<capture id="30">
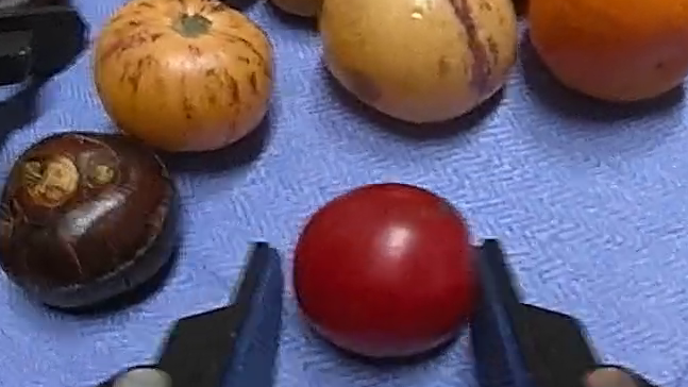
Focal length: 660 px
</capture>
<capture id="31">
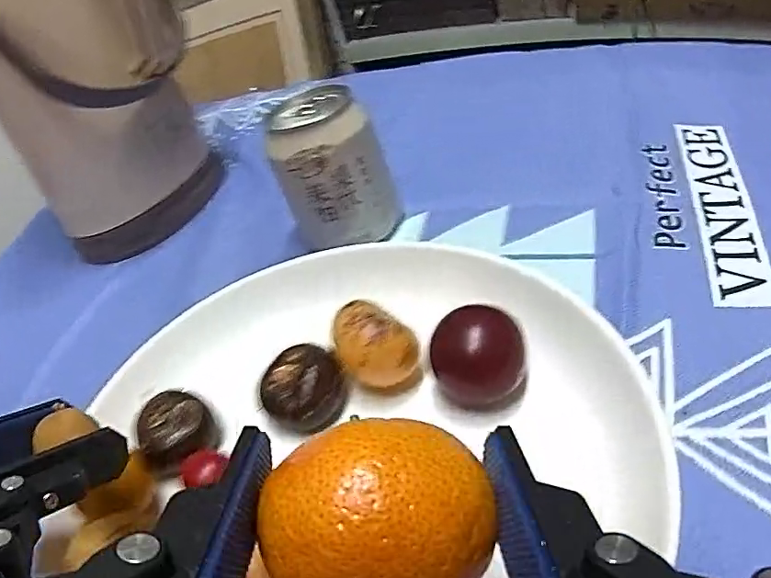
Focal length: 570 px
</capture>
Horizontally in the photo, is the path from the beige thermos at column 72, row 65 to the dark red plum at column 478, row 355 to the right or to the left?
Right.
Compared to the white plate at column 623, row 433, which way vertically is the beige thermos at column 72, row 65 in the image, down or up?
Up.
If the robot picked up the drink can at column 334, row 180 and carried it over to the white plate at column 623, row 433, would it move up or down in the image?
Down.
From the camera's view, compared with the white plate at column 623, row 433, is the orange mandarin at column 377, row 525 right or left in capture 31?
Left.
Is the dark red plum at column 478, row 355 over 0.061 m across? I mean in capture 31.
No.
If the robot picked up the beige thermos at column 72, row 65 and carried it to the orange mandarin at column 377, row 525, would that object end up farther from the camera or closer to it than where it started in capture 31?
Closer.
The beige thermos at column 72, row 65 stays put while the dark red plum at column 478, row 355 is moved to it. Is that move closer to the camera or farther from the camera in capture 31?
Farther.
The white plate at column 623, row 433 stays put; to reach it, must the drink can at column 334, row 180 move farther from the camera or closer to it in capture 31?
Closer.
